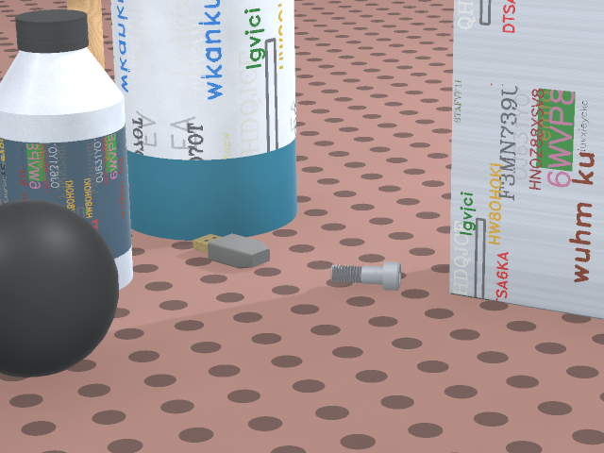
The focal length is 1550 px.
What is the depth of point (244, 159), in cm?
73.2
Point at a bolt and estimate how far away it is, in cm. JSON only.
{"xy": [370, 275], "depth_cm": 66.8}
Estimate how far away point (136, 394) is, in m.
0.571
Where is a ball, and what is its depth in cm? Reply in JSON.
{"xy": [52, 288], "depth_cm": 55.2}
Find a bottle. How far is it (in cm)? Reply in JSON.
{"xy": [66, 129], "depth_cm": 64.2}
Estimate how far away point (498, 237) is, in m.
0.646
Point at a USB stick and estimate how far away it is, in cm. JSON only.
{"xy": [233, 250], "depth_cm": 69.9}
